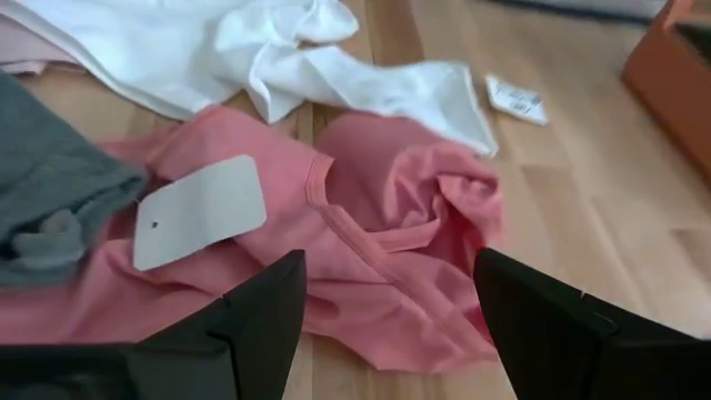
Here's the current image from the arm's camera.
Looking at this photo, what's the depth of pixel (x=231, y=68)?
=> It's roughly 20.4 cm from the lens.
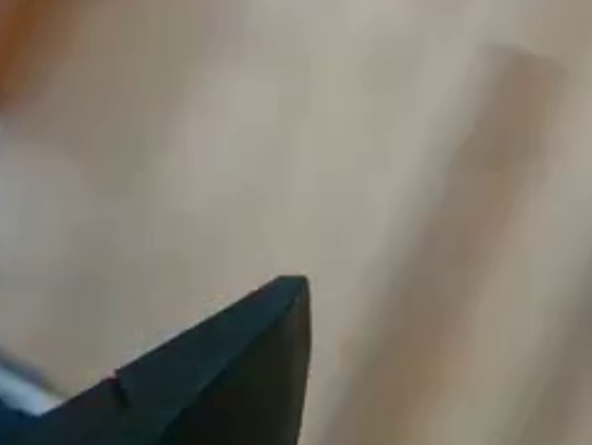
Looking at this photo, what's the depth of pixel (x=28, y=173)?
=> It's roughly 37.9 cm from the lens.
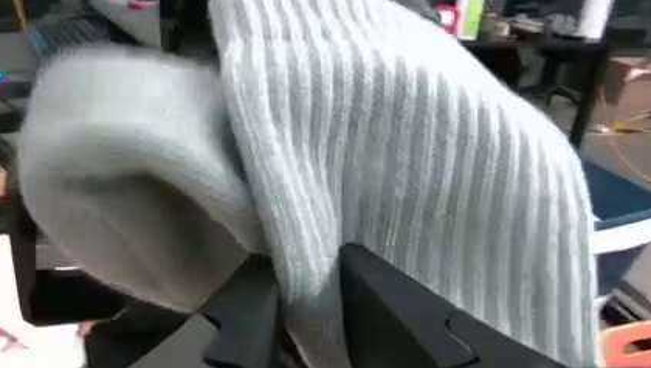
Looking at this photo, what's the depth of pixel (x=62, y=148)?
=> It's roughly 9.4 cm from the lens.
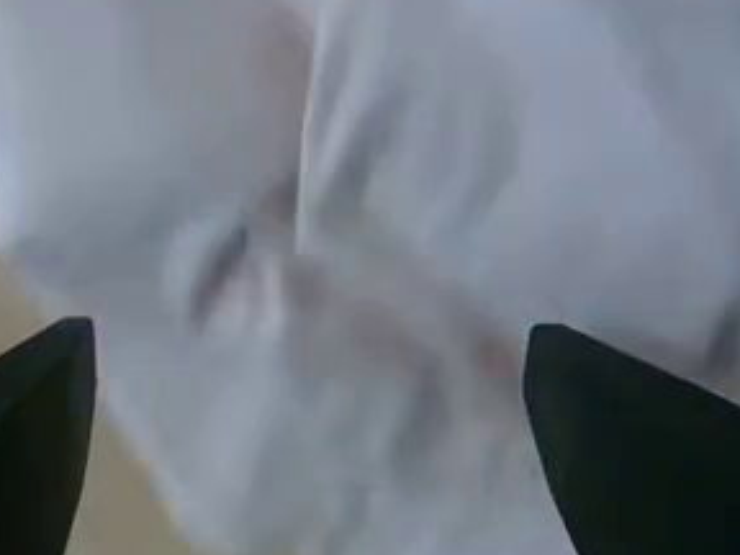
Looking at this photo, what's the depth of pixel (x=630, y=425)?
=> It's roughly 8.9 cm from the lens.
